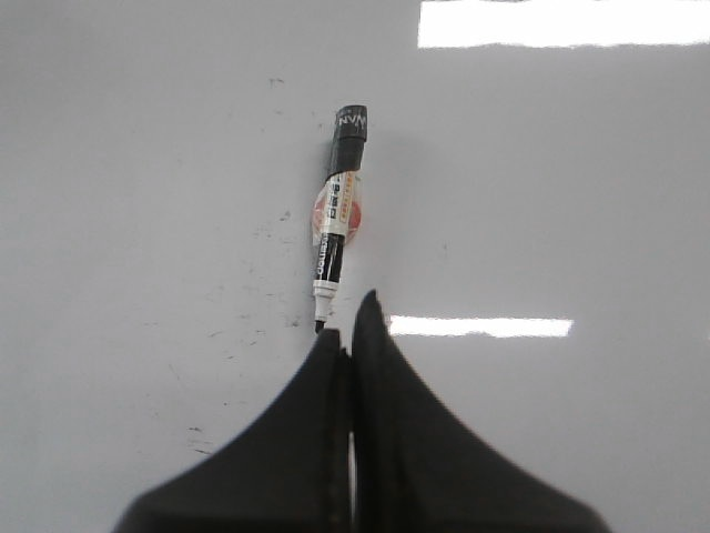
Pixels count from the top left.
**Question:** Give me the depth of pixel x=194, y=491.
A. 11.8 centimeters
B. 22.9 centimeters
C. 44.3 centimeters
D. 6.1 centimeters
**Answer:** D.

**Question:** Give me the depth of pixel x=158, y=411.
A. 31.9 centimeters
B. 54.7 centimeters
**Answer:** A.

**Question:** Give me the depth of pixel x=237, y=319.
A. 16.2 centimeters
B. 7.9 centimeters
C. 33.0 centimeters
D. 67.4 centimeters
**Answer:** C.

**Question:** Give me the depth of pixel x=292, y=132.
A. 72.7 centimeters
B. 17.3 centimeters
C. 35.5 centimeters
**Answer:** C.

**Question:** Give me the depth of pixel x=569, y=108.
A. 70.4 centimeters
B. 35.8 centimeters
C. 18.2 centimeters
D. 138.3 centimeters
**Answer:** B.

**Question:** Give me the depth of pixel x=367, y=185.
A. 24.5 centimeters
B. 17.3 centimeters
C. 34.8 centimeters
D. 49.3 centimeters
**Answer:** C.

